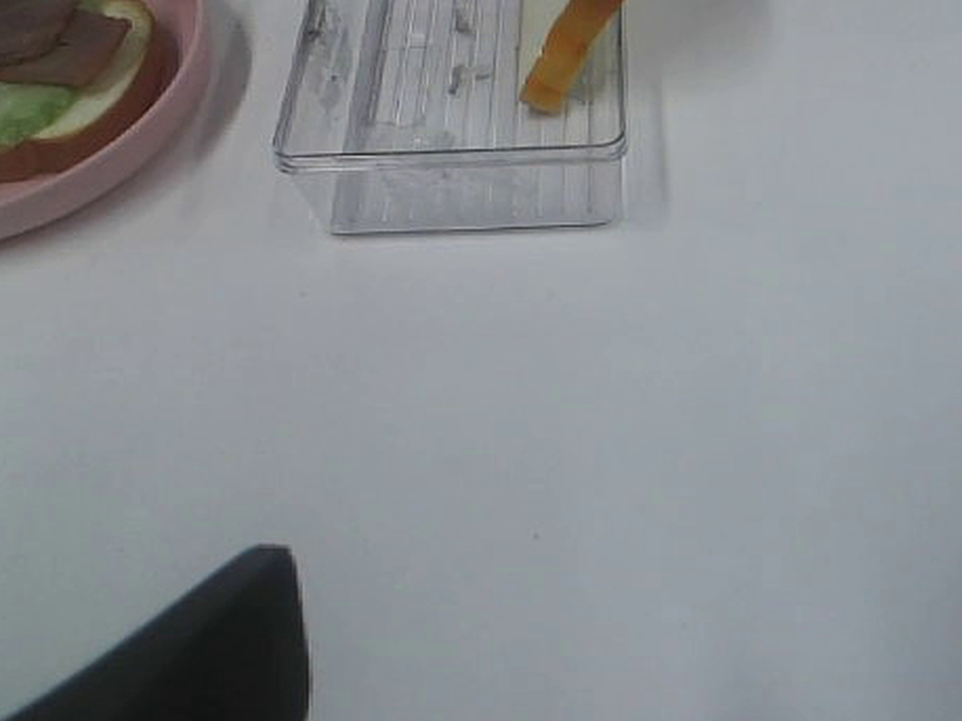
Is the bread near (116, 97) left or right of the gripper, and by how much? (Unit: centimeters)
About 20.7 cm left, I think.
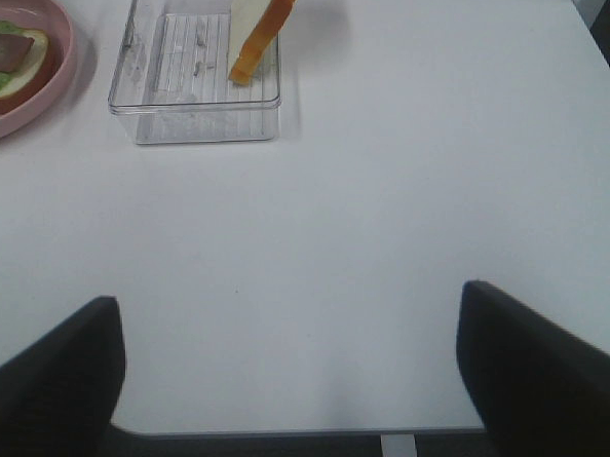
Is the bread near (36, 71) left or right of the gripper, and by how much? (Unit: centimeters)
About 20.5 cm left, I think.
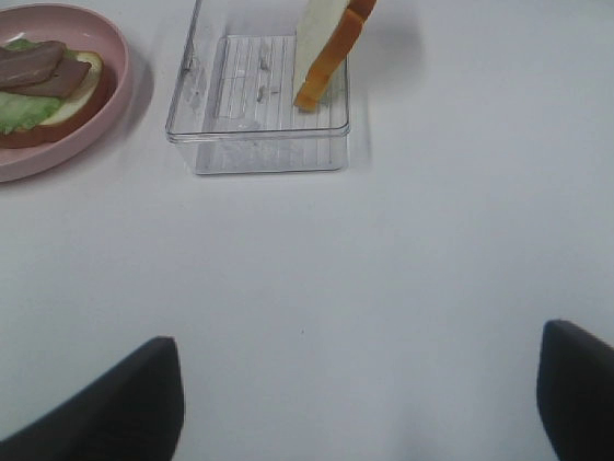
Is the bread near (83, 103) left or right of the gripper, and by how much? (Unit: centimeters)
About 20.8 cm left, I think.
